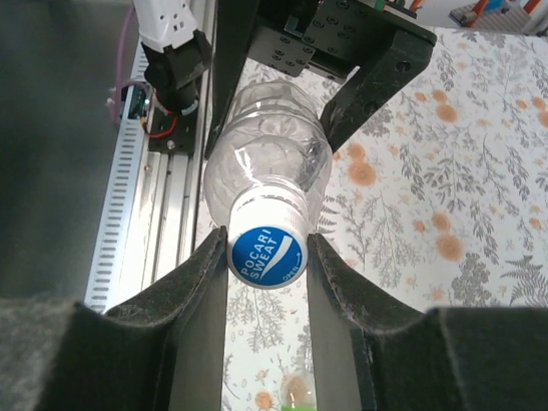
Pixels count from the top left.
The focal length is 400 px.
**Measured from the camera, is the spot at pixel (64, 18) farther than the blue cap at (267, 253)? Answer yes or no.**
yes

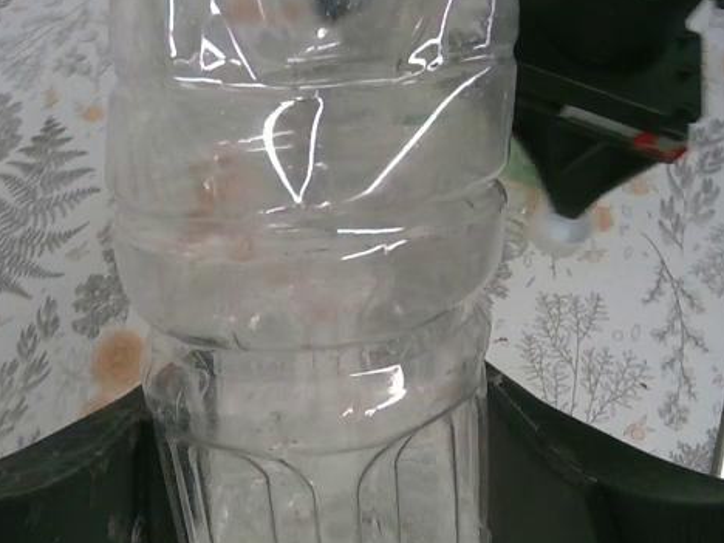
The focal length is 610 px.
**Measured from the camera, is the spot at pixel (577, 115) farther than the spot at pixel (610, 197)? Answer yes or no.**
no

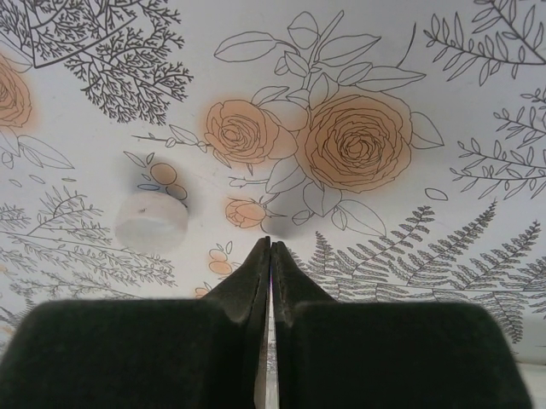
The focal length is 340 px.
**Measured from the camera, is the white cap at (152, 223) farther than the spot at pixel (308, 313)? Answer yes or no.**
yes

